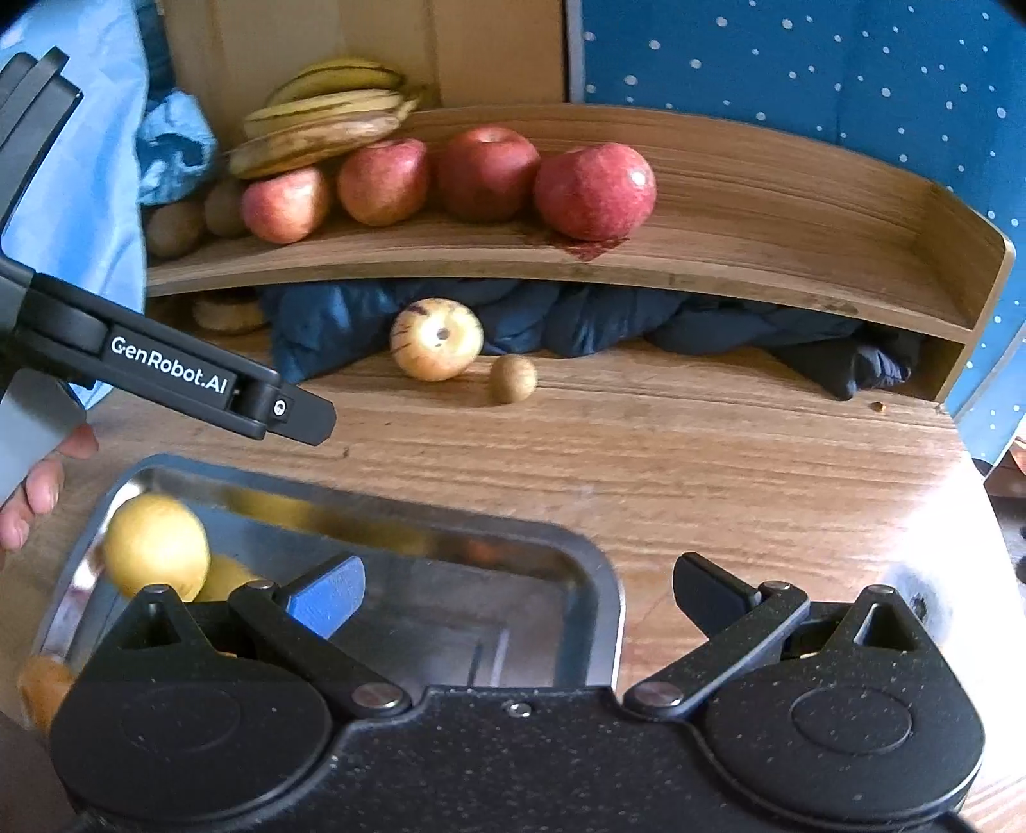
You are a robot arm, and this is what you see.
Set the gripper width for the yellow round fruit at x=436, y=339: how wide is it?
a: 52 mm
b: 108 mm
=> a
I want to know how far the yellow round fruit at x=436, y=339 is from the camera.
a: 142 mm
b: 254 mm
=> b
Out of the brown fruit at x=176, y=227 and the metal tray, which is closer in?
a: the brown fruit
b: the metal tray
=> b
